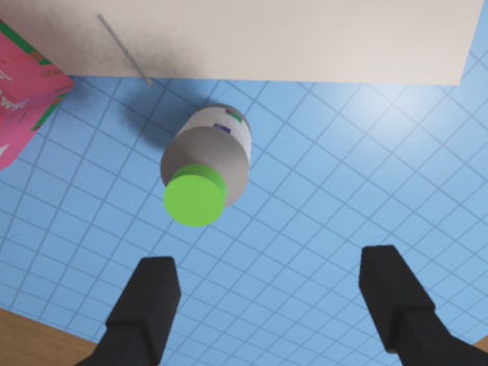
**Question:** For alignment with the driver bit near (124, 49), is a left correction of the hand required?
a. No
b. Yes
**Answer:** b. Yes

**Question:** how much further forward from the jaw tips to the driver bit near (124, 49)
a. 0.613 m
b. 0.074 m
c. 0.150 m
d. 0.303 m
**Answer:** c. 0.150 m

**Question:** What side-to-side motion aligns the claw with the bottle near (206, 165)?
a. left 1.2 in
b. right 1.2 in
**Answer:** a. left 1.2 in

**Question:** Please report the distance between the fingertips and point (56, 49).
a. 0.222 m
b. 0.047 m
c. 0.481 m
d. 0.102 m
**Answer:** a. 0.222 m

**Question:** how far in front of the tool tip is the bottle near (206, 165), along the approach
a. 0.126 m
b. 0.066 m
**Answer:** b. 0.066 m

